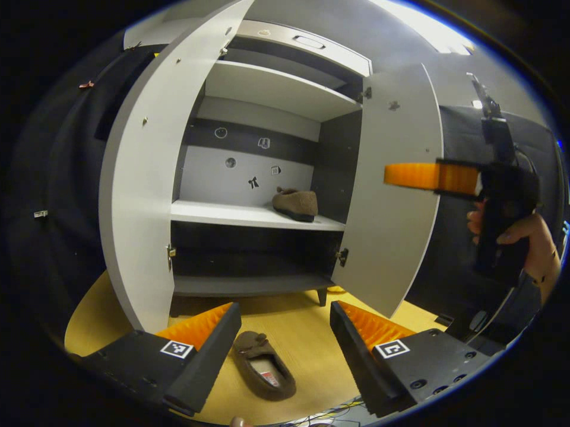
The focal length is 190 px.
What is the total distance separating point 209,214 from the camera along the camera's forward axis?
1.282 feet

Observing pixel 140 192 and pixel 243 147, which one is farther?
pixel 243 147

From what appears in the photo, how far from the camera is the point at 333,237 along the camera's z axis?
0.578 m

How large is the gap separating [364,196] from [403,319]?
0.566 m

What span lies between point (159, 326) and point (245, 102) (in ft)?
2.600

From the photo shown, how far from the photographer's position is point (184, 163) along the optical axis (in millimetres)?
572

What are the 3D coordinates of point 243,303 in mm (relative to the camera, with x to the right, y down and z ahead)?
(-131, 320, 525)

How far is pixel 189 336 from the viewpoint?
8.1cm

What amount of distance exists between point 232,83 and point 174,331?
669mm

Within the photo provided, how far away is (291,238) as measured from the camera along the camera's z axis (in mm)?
773

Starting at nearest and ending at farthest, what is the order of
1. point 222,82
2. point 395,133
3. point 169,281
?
point 169,281 < point 395,133 < point 222,82

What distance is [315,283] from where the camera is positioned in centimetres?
52.1

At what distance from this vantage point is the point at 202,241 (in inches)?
25.16

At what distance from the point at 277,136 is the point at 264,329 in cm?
73.7

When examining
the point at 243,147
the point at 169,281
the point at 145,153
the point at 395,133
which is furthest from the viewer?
the point at 243,147

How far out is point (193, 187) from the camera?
1.988ft

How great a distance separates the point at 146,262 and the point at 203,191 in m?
0.466

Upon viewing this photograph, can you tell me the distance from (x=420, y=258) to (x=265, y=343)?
15.70 inches

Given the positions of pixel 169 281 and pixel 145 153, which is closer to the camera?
pixel 145 153

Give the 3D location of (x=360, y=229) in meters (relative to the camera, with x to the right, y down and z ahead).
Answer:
(0.201, 0.049, 0.475)

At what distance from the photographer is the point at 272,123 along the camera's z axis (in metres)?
0.658

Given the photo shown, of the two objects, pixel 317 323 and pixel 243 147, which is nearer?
pixel 317 323

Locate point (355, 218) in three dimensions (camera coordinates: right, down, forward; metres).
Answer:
(0.195, 0.015, 0.497)
